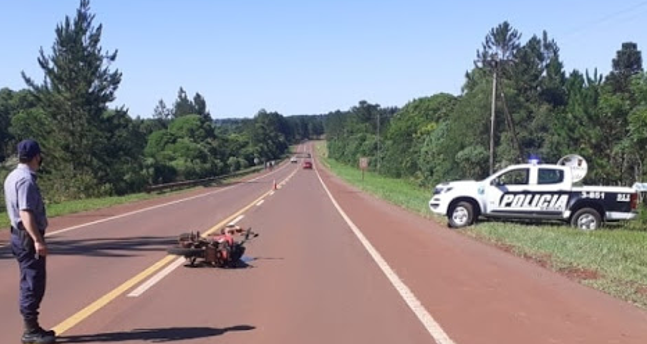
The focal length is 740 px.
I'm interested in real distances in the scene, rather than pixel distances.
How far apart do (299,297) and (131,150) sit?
46.8 m

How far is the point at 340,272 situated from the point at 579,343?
5.14 metres

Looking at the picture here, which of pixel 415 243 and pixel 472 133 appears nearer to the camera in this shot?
pixel 415 243

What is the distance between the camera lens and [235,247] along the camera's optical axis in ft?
39.9

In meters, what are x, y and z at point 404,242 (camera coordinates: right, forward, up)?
(1.84, 16.63, -1.59)

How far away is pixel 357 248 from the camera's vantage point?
15122mm

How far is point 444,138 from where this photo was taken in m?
60.8

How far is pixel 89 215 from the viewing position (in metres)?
26.3

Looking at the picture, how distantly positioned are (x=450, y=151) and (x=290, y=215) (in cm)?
3437

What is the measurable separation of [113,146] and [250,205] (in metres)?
23.1

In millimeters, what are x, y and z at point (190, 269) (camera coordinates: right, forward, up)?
(-2114, 11691, -1561)

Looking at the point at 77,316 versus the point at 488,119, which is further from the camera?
the point at 488,119

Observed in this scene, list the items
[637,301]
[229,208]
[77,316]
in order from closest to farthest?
[77,316] < [637,301] < [229,208]

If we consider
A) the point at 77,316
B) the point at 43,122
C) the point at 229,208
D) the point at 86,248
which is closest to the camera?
the point at 77,316

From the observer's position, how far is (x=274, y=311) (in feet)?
27.7

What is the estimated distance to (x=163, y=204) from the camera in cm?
3337

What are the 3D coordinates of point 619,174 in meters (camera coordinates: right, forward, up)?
(21.58, 53.77, -0.16)

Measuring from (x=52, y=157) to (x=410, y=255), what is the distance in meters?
38.6

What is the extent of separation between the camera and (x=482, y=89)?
5492cm

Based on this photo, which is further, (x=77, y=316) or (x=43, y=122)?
(x=43, y=122)

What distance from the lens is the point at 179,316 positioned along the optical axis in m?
8.02

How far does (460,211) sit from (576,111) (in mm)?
37816

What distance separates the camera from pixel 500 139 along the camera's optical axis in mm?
55480
